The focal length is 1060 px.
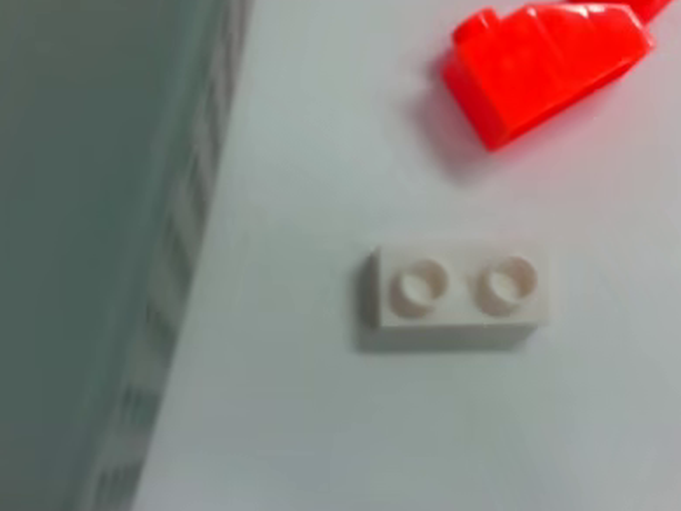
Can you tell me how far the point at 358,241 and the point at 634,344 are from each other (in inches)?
2.19

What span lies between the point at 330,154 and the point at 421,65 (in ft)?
0.083

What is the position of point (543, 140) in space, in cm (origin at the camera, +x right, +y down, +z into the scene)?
(3.9, -2.2, 21.3)

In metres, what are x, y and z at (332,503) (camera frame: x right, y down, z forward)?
(-0.001, 0.047, 0.199)

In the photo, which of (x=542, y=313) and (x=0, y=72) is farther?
(x=542, y=313)

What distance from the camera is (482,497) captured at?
0.660ft

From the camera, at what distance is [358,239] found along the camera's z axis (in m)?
0.207

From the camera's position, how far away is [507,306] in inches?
7.68

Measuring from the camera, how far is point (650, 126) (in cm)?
21.6

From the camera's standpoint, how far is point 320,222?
8.15 inches

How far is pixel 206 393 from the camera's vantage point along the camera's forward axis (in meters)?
0.200

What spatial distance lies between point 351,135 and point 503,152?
3.0 cm

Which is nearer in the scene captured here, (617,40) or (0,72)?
(0,72)

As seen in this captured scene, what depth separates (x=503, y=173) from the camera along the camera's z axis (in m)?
0.212

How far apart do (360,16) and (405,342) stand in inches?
2.58

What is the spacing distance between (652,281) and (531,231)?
0.025 metres

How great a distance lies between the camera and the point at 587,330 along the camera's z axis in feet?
0.683

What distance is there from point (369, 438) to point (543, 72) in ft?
0.247

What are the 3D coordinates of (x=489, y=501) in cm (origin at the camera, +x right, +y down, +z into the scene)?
(2.8, 4.6, 20.1)

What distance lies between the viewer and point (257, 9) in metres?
0.213

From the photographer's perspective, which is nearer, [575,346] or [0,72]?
[0,72]
